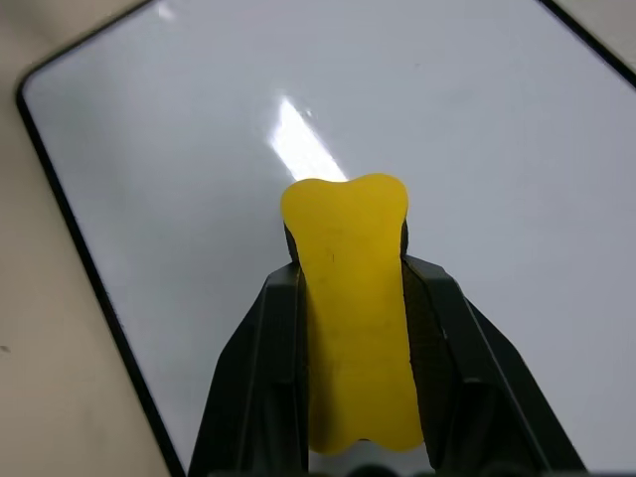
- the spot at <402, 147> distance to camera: 15 centimeters.
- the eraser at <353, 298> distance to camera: 9 centimeters.
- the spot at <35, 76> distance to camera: 17 centimeters.
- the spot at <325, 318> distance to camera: 9 centimeters.
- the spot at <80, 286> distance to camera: 15 centimeters.
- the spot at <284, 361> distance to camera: 6 centimeters.
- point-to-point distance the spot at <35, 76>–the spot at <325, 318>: 17 centimeters.
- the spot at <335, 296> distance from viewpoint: 9 centimeters.
